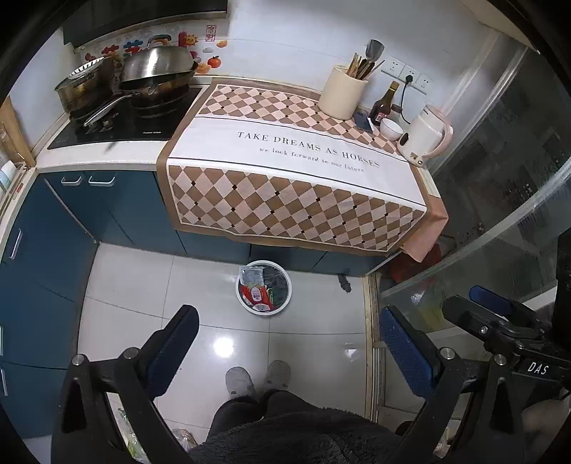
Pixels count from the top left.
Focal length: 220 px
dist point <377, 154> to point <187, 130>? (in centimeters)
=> 66.3 cm
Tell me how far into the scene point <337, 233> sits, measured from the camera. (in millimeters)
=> 753 mm
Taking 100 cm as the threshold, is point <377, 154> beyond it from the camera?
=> Nope
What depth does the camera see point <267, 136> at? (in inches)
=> 24.4 in
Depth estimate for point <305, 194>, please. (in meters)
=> 0.604 m
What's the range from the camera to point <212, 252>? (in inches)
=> 41.6 in
